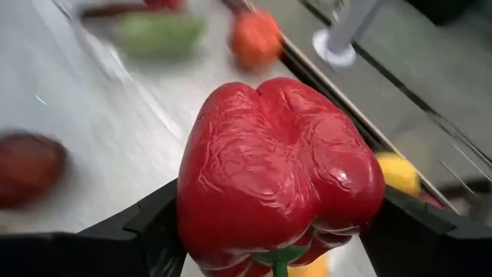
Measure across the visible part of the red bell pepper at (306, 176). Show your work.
Actual span ~ 6.1 cm
Endpoints: (178, 176), (382, 176)
Span in the image = 382 - 178 = 204 px
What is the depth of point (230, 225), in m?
0.064
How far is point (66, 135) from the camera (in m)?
0.294
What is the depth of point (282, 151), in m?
0.073
